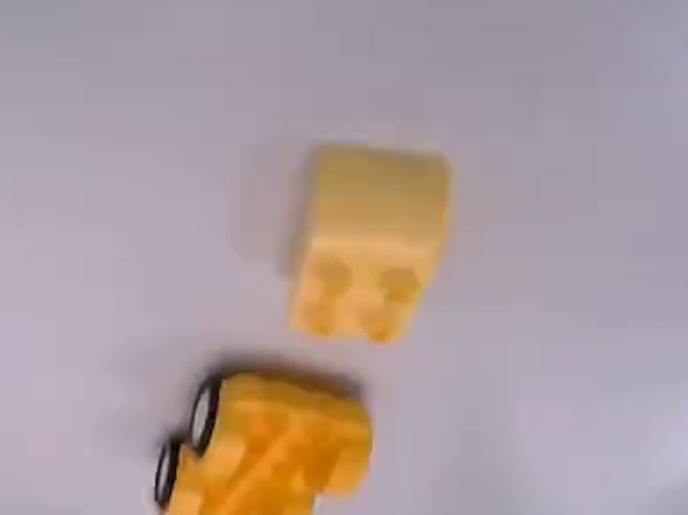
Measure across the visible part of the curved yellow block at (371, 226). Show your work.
Actual size ≈ 5.2 cm
Edge pixels: (359, 338), (381, 148)
Apparent size = sqrt((381 - 359)^2 + (338 - 148)^2) = 191 px
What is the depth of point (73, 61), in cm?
15.5
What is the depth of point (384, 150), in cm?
17.2
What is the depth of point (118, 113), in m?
0.17
